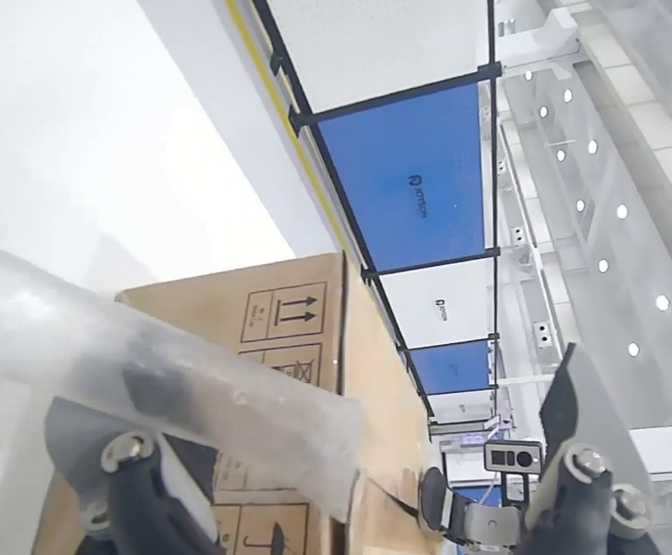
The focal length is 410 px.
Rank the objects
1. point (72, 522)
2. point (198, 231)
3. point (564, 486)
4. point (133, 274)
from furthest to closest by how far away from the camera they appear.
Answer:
point (198, 231)
point (133, 274)
point (72, 522)
point (564, 486)

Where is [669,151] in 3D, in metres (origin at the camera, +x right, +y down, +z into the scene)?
(5.283, -2.041, 6.124)

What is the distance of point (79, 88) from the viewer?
11.39 inches

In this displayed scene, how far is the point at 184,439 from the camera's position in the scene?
3.66 inches

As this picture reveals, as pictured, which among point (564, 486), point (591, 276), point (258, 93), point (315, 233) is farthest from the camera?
point (591, 276)

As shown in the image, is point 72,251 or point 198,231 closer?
point 72,251

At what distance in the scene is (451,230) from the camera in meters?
3.01

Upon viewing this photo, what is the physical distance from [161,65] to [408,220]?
2718 mm

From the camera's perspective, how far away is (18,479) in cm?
19.8

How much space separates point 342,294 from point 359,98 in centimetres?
235.4

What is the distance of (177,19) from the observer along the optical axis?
156.4 centimetres

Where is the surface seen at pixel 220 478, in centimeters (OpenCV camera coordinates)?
(-5.4, 9.3, 18.0)

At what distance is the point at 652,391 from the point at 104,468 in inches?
318.15

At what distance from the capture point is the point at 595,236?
7116 mm

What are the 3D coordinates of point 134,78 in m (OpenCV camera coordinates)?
(-0.158, -0.156, 0.344)

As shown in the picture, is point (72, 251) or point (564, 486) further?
point (72, 251)

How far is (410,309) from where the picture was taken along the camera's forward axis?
3835 mm

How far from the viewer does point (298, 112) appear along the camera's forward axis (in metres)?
2.46

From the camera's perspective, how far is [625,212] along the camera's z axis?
271.66 inches

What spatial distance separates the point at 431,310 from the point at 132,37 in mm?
3679

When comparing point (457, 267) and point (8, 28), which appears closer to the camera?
point (8, 28)

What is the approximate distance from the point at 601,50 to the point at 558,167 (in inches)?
81.08

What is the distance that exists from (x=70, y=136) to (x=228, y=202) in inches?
7.21
